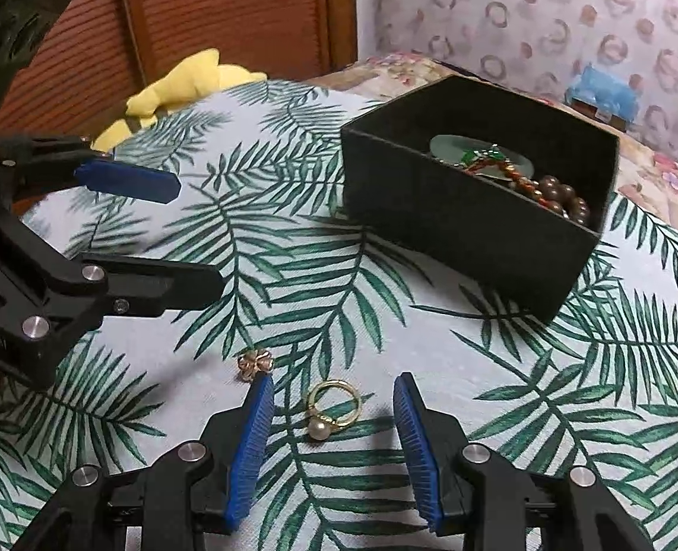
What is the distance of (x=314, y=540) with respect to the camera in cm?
10.1

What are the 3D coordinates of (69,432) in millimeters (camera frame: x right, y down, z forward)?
(-128, 73, 127)

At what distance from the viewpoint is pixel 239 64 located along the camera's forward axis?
3.117 feet

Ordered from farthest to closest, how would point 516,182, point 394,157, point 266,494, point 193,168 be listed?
point 193,168 → point 516,182 → point 394,157 → point 266,494

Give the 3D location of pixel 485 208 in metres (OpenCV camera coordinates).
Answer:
(0.060, -0.028, 0.140)

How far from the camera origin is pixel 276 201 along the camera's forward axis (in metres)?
0.224

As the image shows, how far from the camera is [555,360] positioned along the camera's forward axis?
0.458ft

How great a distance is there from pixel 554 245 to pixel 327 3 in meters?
1.355

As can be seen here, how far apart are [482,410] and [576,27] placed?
2000 mm

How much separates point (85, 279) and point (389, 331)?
0.393ft

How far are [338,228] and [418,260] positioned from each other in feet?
0.162

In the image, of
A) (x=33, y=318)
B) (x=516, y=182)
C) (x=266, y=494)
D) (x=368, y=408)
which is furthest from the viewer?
(x=516, y=182)

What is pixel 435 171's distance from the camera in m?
0.147

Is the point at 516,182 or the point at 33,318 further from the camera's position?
the point at 516,182

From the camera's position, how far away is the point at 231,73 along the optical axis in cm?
63.4

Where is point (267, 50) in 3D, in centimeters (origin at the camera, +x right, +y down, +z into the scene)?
(-22.5, -72.4, 100.0)

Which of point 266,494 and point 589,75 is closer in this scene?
point 266,494

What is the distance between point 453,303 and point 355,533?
10.8 centimetres

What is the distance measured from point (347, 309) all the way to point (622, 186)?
967 millimetres

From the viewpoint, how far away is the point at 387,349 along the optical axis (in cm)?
15.1

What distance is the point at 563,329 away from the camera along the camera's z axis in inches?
5.88

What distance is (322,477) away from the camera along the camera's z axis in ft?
0.383

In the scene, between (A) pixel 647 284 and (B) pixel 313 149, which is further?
(B) pixel 313 149
